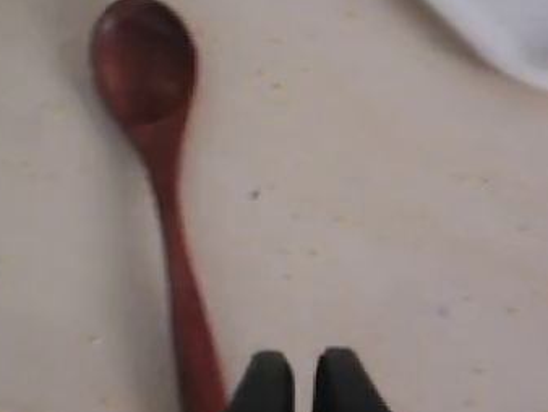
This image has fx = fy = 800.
What's the as-the-crow-flies distance from the point at (320, 321) to the spoon at (159, 150) in millimeters?
=> 85 millimeters
What's the as-the-crow-flies distance from the point at (224, 320) to the point at (101, 10) in millimeters?
=> 139 millimeters
What's the as-the-crow-flies distance from the point at (23, 137) to the point at (451, 357) in millimeters?
=> 177 millimeters
What's the as-the-crow-flies distance from the point at (313, 13) to the point at (532, 91) in millimeters?
=> 90 millimeters
Work out whether the point at (451, 357) or the point at (101, 10) is the more distant one.
=> The point at (101, 10)
Checking: how far is the spoon at (159, 150) from my camera right now in millimeters?
=> 291 millimeters
How far off is the point at (224, 320) from whoever took this picture in millimeters?
=> 273 millimeters
